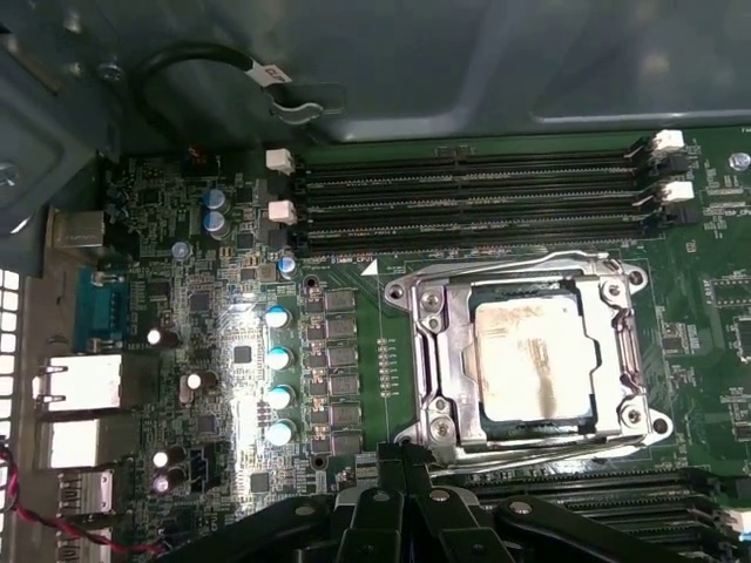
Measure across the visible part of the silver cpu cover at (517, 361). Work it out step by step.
Real size ~ 8.2 cm
Edge pixels: (416, 371), (637, 350)
Size in pixels = sqrt((637 - 416)**2 + (371 - 350)**2) = 222 px
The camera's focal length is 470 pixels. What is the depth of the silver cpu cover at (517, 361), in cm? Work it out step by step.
Depth = focal length * real size / size in pixels = 470 * 8.2 / 222 = 17.4 cm
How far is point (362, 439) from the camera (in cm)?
17.0
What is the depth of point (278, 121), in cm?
17.4
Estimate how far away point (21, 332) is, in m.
0.139
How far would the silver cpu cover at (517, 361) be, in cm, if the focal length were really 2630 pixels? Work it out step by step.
Depth = focal length * real size / size in pixels = 2630 * 8.2 / 222 = 97.1 cm
